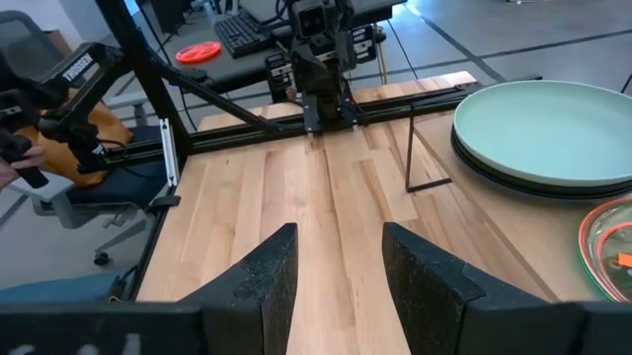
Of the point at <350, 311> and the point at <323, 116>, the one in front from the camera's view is the point at <350, 311>.
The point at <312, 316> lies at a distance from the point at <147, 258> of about 31.5 cm.
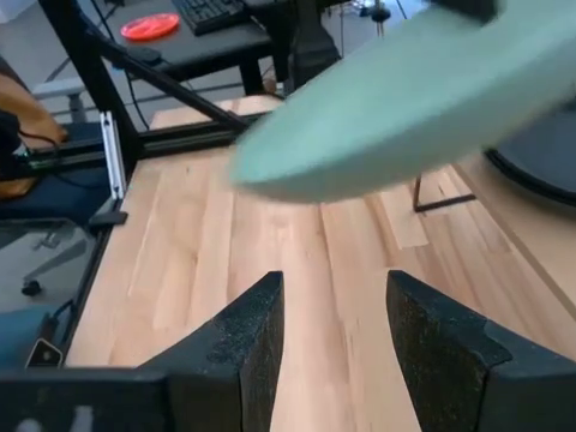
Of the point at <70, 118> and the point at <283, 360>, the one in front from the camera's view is the point at <283, 360>.
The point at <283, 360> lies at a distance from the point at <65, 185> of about 108.1 cm.
